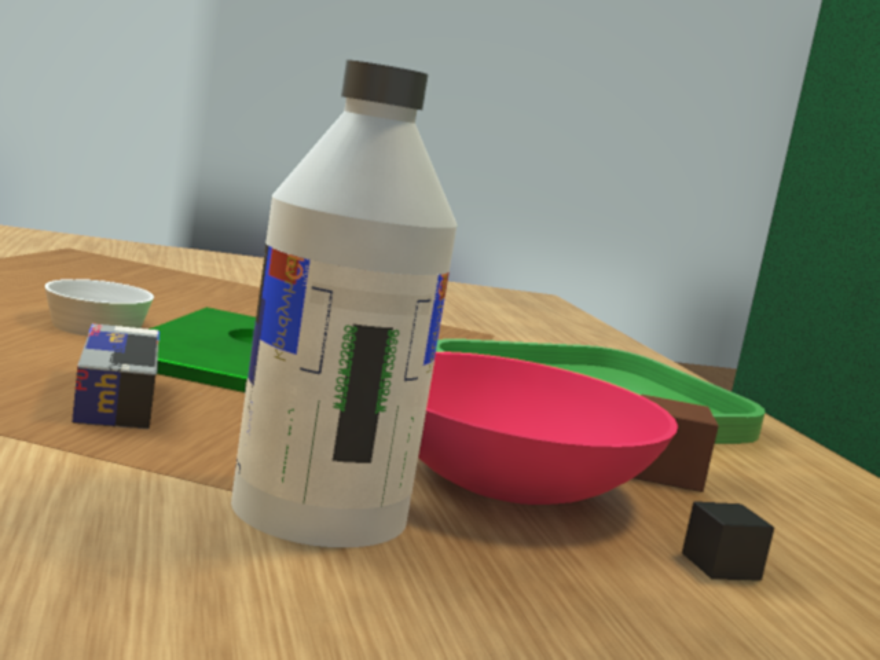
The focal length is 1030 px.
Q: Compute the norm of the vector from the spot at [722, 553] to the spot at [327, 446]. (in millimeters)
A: 160
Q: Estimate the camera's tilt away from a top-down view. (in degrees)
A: 79
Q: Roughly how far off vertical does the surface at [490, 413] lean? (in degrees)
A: 46
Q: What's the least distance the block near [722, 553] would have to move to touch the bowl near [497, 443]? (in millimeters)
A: 26
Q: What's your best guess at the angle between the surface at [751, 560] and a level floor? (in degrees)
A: 90
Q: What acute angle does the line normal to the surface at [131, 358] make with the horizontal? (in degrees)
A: 90
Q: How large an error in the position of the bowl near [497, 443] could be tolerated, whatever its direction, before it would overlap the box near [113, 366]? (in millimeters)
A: 96
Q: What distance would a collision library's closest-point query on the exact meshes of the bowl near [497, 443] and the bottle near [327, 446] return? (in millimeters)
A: 4
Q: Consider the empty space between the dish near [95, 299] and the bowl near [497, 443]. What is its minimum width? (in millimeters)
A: 190
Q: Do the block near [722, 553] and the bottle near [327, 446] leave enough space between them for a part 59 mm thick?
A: Yes
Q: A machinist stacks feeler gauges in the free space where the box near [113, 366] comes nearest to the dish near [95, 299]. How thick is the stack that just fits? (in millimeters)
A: 73
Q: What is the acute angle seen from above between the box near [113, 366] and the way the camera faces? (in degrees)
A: 16
